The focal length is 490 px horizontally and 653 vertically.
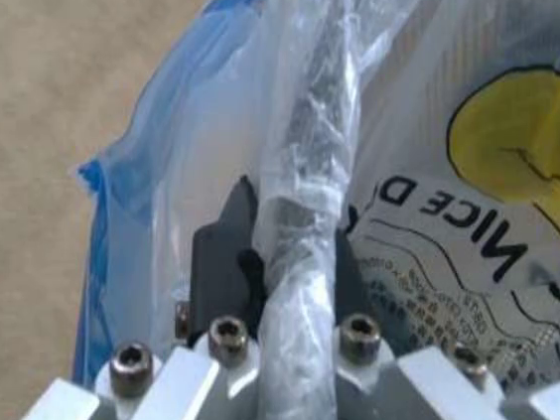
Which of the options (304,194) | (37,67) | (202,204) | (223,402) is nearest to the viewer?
(223,402)

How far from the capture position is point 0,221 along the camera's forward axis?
52.7 centimetres

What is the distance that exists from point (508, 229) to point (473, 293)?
0.030m

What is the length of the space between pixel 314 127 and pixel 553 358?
0.186 m

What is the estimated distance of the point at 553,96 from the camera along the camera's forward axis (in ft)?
0.644

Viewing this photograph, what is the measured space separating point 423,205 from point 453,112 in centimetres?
3.7

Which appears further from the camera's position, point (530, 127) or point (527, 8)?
point (530, 127)

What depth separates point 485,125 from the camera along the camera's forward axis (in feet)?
0.668

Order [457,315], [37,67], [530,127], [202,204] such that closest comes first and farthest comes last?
[202,204] < [530,127] < [457,315] < [37,67]

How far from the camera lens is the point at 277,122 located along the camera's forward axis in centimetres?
12.1

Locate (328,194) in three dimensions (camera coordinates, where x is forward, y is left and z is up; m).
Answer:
(0.116, -0.011, 0.003)

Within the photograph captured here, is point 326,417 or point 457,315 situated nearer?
point 326,417

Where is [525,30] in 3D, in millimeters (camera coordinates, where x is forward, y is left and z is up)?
(183, -87, 48)

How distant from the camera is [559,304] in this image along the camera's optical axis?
237 mm

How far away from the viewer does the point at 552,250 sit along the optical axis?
22.9cm

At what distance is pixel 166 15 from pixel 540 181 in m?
0.711

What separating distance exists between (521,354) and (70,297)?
1.509 feet

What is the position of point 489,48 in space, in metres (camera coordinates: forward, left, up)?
(0.185, -0.075, 0.044)

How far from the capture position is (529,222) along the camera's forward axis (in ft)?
0.738

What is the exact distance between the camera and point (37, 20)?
67.9cm

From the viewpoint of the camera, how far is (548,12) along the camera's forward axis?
7.09 inches

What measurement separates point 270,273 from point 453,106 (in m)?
0.117
